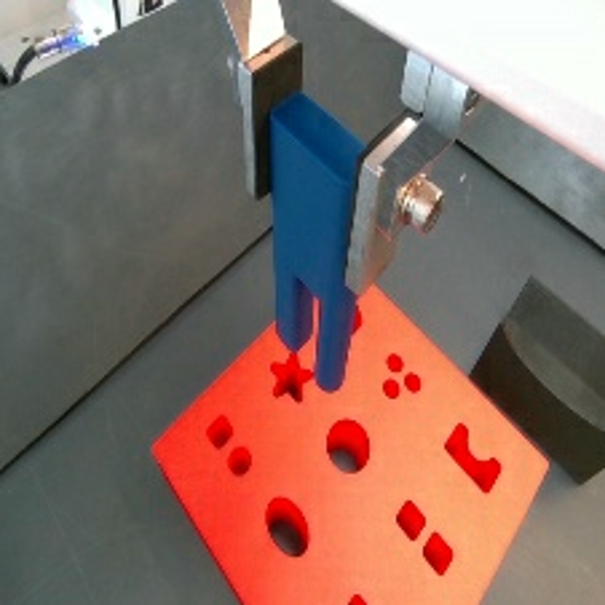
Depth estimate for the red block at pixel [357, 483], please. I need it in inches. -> 12.9 in
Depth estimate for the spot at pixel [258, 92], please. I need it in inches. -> 5.3 in
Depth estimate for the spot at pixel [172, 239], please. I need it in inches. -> 17.0 in
